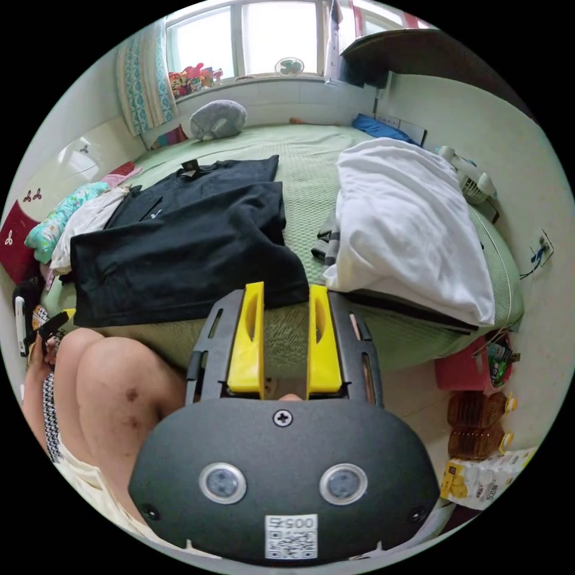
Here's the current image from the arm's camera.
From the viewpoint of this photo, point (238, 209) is 24.1cm away.
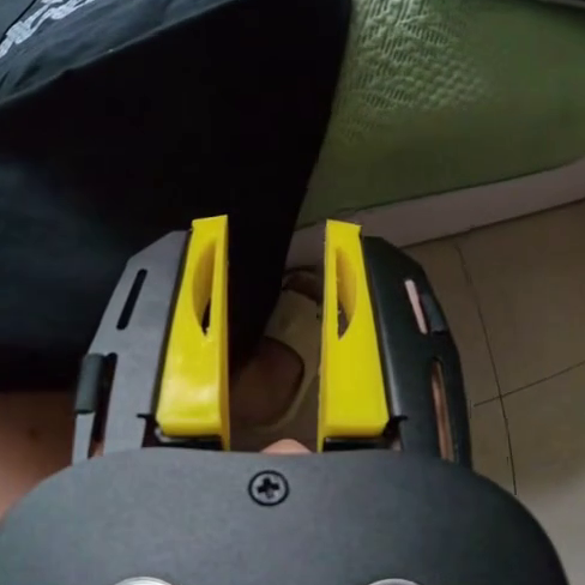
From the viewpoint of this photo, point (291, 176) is 19.4cm away.
